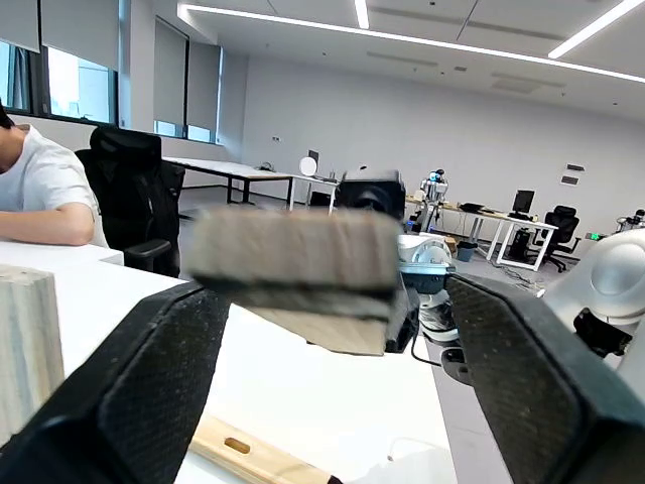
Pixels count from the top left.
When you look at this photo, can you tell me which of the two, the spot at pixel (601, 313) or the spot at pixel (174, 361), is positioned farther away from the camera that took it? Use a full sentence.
Out of the spot at pixel (601, 313) and the spot at pixel (174, 361), the one further from the camera is the spot at pixel (601, 313).
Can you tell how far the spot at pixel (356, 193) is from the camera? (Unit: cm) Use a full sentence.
The spot at pixel (356, 193) has a depth from the camera of 19.8 centimetres.
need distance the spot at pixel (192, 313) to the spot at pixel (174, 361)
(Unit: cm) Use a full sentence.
The straight-line distance between the spot at pixel (192, 313) and the spot at pixel (174, 361) is 1.3 centimetres.
